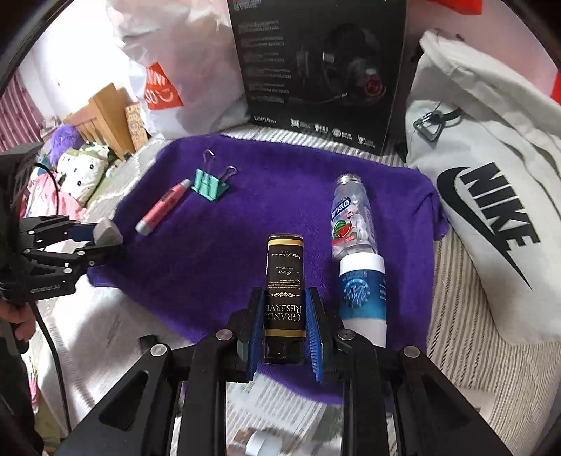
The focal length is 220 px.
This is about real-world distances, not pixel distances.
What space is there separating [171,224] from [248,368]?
20.8cm

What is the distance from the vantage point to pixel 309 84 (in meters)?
0.219

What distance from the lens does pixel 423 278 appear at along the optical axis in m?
0.141

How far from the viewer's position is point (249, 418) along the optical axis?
126mm

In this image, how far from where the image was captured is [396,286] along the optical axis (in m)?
0.167

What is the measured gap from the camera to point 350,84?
0.195 meters

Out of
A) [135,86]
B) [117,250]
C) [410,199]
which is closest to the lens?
[117,250]

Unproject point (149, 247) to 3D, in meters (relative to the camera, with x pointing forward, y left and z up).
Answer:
(0.210, 0.155, -0.010)

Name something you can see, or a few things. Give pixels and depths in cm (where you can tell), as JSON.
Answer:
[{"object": "blue label", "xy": [362, 295], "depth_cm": 13.5}, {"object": "grey Nike bag", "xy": [490, 210]}, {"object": "pink pen-shaped thermometer", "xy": [163, 207], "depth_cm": 22.3}, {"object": "watermelon label", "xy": [352, 221], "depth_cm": 16.5}, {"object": "purple towel", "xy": [210, 267], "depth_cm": 19.2}, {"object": "teal binder clip", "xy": [210, 184], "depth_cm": 22.8}]

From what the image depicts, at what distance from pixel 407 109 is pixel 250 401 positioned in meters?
0.343

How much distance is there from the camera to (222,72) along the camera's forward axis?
23.1cm

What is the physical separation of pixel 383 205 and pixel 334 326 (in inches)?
6.52

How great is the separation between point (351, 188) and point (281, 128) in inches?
7.31

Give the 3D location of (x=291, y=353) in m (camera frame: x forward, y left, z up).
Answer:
(0.103, -0.003, -0.061)

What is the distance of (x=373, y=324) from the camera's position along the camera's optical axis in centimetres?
12.4

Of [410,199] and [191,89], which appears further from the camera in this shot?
[191,89]

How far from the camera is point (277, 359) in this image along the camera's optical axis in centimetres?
10.1

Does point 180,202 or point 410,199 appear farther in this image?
point 180,202
